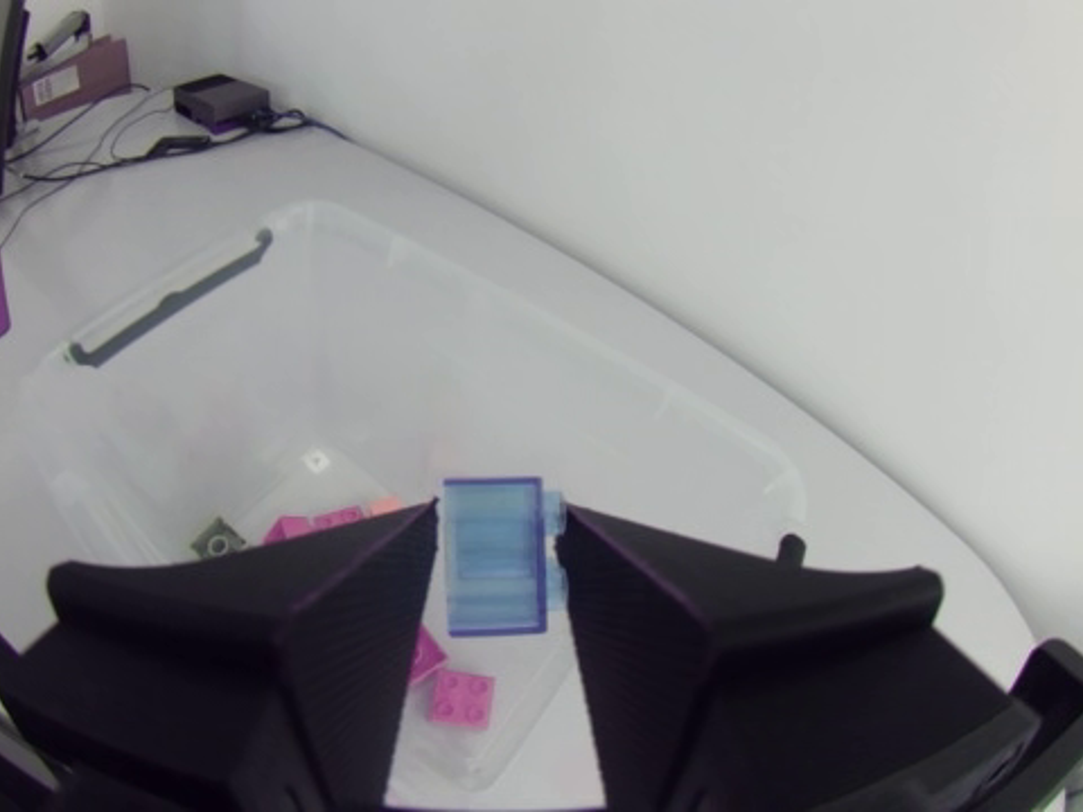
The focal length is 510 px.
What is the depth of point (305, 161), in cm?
66.7
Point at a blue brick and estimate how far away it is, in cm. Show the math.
Location: (495, 555)
Opposite edges: (447, 558), (543, 555)
Apparent size = √((543 − 447)² + (558 − 555)²) = 96 px
True size ≈ 2.0 cm
Depth = focal length × true size ÷ apparent size = 510 × 2.0 ÷ 96 = 10.6 cm
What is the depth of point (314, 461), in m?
0.348
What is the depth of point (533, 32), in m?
0.466
